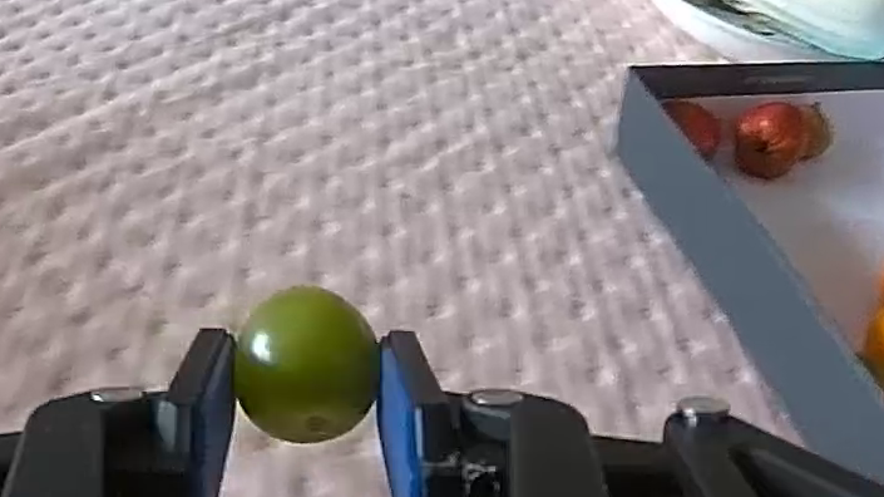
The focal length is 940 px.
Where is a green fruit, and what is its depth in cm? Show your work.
Location: (306, 353)
Edge pixels: (306, 286), (306, 443)
Size in the image = 443 - 286 = 157 px
Physical size ≈ 2.6 cm
Distance = focal length × physical size / size in the image = 940 × 2.6 / 157 = 15.6 cm
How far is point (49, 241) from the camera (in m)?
0.33
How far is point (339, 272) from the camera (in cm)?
32.7
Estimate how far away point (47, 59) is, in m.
0.46
